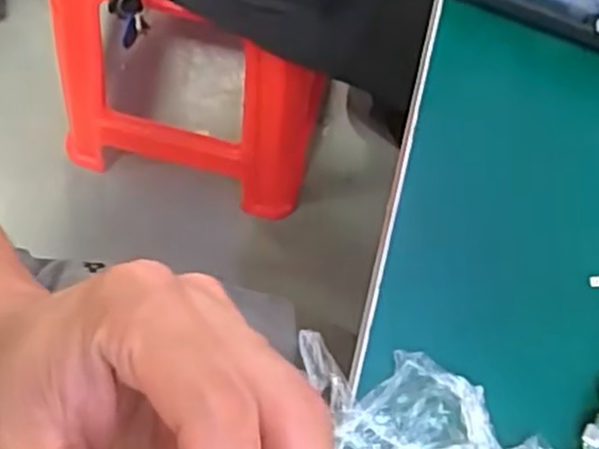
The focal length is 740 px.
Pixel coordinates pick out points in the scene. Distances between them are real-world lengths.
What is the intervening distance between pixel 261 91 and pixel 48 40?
0.45 meters

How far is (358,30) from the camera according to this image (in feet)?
2.15

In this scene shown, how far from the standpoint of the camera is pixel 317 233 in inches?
45.42

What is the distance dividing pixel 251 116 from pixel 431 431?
69.0 centimetres

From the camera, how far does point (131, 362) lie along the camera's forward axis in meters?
0.18

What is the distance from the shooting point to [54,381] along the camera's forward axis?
18.6cm

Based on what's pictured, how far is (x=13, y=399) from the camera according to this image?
18.8 cm

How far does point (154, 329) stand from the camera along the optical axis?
0.18 meters

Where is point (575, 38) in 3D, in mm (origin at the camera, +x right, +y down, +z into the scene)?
(139, -93, 411)

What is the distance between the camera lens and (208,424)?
0.16 metres

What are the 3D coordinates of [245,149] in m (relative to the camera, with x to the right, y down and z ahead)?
(-0.072, -0.095, 0.981)

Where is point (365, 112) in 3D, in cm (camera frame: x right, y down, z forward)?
(9.9, -16.9, 119.5)

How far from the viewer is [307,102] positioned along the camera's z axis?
1061 millimetres

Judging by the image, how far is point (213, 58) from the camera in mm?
1177
